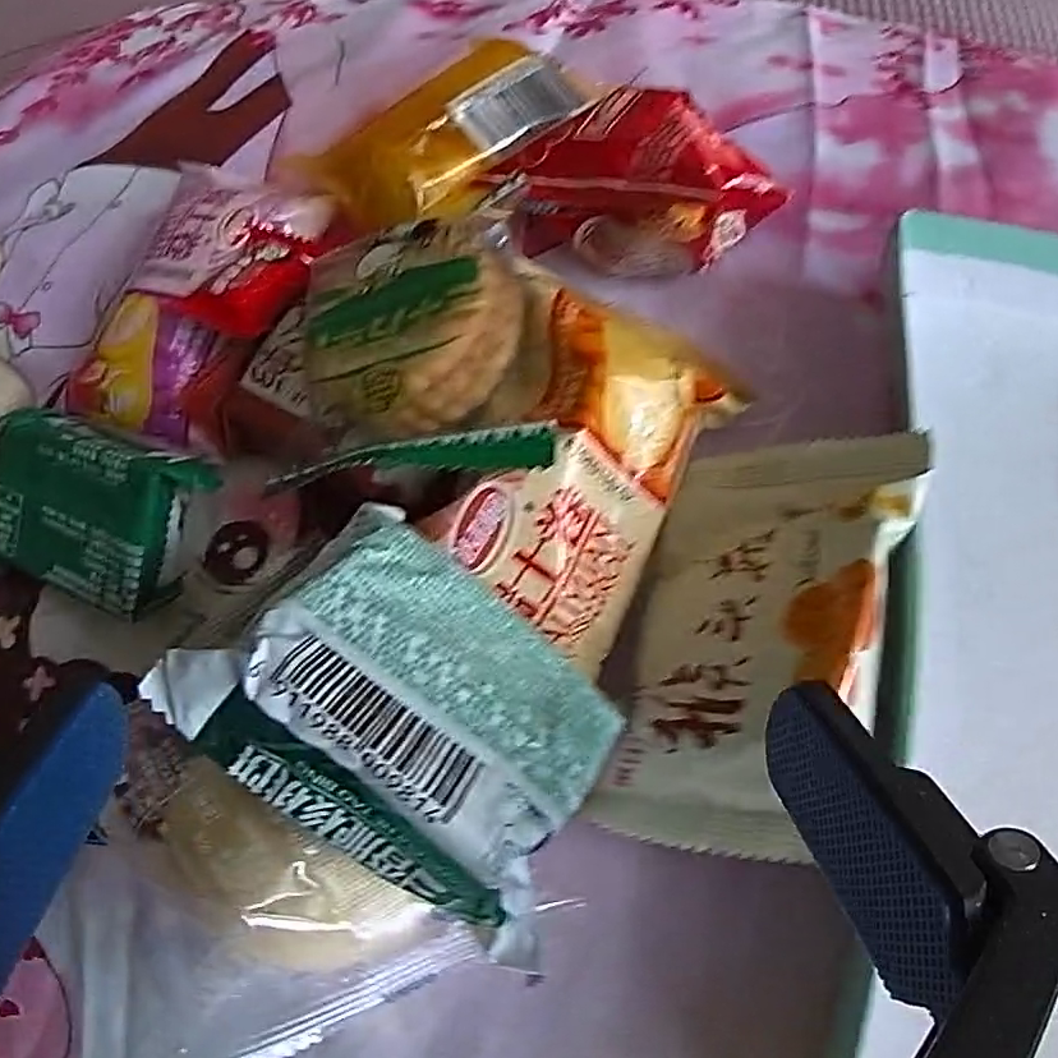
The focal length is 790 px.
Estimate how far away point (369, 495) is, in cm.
18.6
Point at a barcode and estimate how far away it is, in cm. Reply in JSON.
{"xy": [414, 758], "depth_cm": 10.7}
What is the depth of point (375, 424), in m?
0.172
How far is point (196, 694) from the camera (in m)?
0.113
